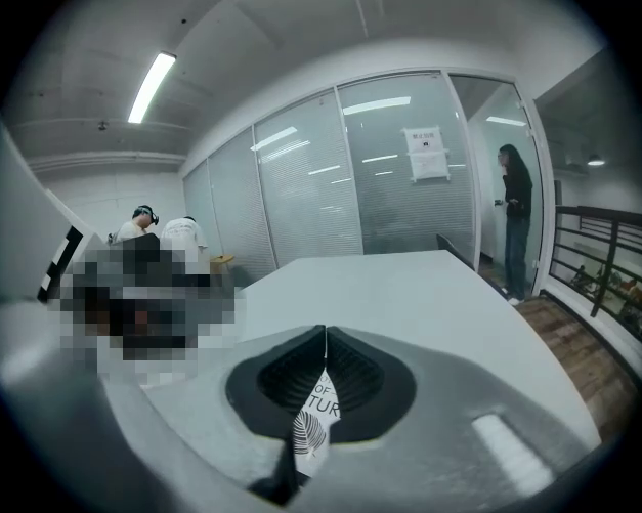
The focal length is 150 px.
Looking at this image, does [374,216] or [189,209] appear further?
[189,209]

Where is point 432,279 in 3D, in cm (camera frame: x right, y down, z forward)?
(41.9, 8.9, 50.7)

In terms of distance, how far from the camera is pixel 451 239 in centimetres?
114.9

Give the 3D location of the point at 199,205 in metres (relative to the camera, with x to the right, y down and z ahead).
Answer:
(-2.168, -0.883, 2.240)

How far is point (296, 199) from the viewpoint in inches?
61.80

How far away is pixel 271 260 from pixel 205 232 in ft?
5.090

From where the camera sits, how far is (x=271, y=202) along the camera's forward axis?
66.54 inches

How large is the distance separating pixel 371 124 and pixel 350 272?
1.357 m

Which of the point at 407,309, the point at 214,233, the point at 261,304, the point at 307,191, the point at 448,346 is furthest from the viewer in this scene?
the point at 214,233

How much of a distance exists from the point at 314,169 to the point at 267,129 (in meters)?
0.839

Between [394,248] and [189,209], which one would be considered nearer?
[394,248]

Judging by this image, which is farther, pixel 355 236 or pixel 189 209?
pixel 189 209

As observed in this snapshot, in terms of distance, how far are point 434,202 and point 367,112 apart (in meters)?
1.031

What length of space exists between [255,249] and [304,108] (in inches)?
70.84

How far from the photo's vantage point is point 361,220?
1400mm

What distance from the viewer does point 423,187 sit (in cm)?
111.6

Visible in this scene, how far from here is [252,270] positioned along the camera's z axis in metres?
2.129

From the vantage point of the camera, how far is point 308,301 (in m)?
0.539

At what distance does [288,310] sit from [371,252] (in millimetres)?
1154

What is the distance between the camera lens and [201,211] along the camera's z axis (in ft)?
7.406

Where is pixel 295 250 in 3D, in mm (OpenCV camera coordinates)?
(-295, -70, 1764)

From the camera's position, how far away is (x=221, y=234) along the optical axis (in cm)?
218.0

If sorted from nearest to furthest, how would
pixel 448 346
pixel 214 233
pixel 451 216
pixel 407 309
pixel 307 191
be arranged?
pixel 448 346, pixel 407 309, pixel 451 216, pixel 307 191, pixel 214 233
